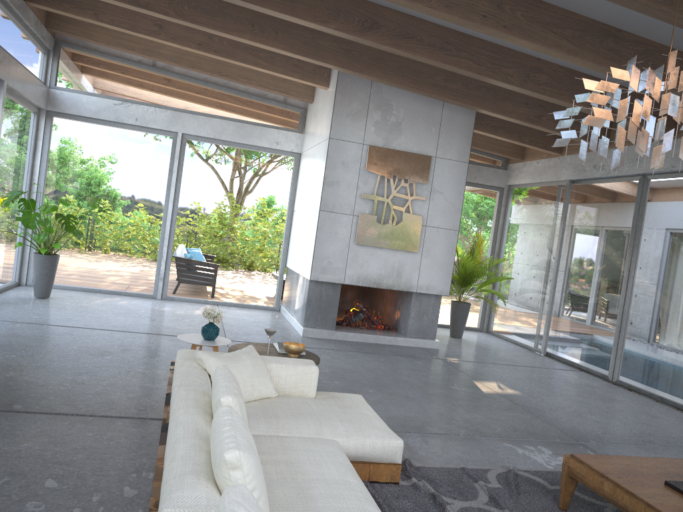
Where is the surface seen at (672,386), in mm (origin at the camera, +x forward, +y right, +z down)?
(6848, 3834, 1510)

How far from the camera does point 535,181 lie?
989 cm

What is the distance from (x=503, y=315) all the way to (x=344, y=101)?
16.2 feet

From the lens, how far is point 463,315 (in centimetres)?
965

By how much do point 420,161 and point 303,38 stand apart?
2.28 meters

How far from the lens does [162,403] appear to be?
14.6 feet

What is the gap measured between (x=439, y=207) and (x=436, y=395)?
327cm

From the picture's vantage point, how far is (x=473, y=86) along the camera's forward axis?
301 inches

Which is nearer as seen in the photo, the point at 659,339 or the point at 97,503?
the point at 97,503

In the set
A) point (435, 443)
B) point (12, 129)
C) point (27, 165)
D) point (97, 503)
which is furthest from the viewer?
point (27, 165)

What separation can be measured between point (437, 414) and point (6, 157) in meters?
6.43

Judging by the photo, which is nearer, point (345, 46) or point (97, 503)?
point (97, 503)

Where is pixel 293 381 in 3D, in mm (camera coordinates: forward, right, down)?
(4072, -333, 865)

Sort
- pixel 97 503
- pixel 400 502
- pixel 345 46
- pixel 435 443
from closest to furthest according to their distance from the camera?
pixel 97 503 → pixel 400 502 → pixel 435 443 → pixel 345 46

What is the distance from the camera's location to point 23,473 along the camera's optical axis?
3045 millimetres

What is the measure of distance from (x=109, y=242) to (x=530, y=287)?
6822 millimetres

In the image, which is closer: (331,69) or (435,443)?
(435,443)

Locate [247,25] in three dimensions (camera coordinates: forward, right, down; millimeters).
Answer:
(6910, -1095, -2692)

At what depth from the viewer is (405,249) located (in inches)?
322

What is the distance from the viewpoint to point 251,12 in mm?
6909

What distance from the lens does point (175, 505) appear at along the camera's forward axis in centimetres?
189

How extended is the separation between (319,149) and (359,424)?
541 cm

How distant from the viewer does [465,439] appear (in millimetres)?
4591
